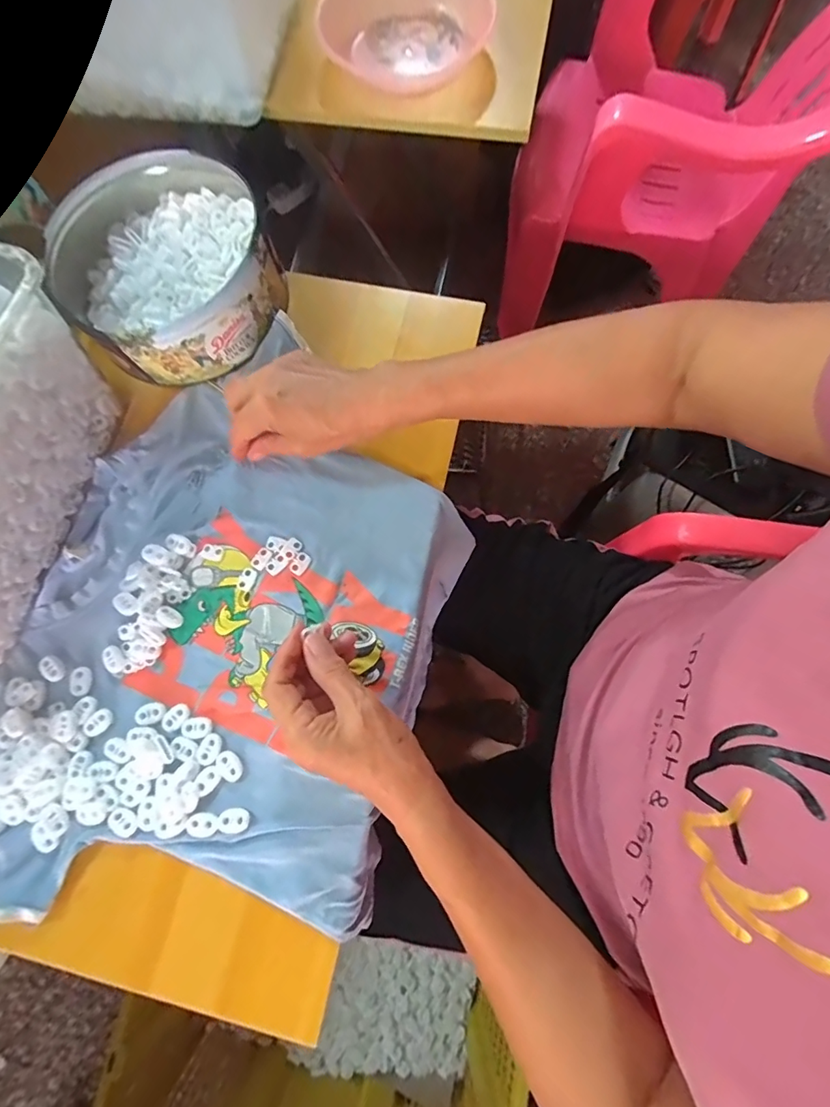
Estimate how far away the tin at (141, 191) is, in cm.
44.2
